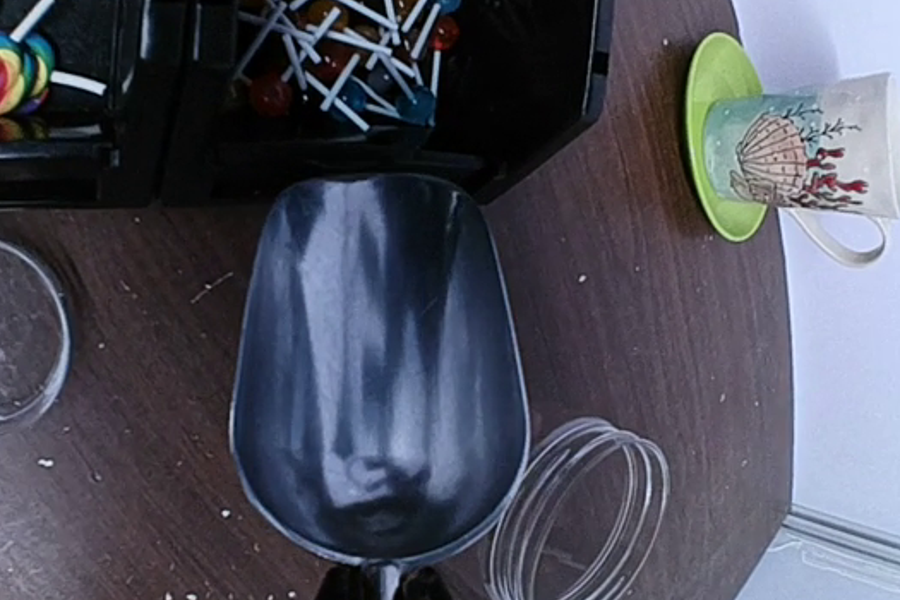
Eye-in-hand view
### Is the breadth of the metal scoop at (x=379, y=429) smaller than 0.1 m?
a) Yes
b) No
a) Yes

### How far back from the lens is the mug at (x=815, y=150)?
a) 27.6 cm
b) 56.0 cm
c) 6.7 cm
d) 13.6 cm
a) 27.6 cm

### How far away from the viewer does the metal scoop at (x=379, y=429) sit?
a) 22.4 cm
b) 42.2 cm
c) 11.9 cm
c) 11.9 cm

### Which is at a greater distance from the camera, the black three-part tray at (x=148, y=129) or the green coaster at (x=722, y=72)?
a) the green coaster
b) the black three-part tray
a) the green coaster

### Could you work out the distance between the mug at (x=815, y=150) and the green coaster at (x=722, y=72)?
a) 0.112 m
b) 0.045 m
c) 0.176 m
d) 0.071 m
a) 0.112 m

